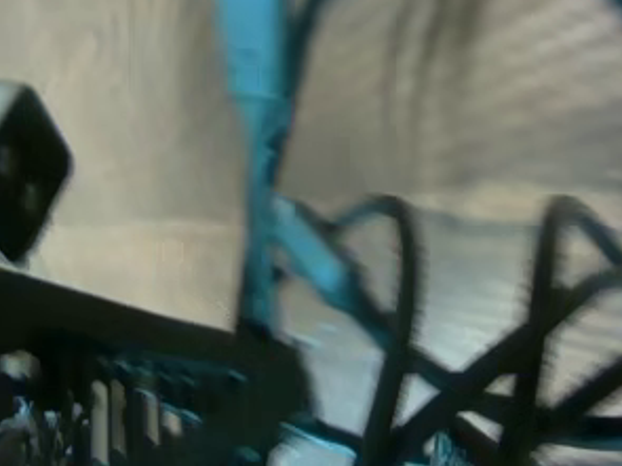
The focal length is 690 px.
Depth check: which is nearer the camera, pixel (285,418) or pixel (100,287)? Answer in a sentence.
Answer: Pixel (285,418) is nearer the lens.
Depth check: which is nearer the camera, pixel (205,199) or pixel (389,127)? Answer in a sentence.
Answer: Pixel (389,127) is nearer the lens.
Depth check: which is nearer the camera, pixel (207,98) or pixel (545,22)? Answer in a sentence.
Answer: Pixel (545,22) is nearer the lens.
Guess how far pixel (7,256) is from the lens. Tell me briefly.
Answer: Estimated at 0.185 m.
